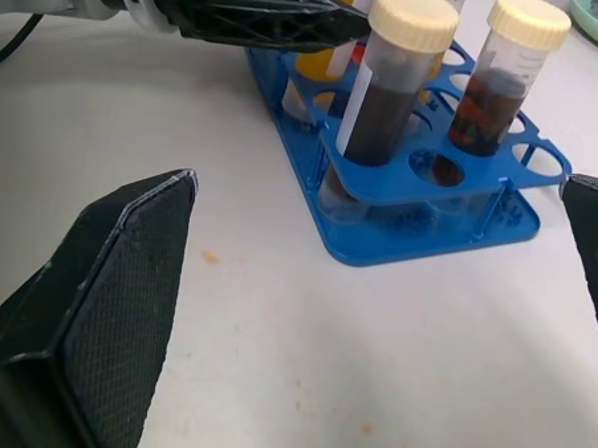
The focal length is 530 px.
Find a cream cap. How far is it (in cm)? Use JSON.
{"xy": [410, 17], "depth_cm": 18.9}
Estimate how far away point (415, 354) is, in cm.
21.5
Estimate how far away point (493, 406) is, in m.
0.20
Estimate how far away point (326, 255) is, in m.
0.25
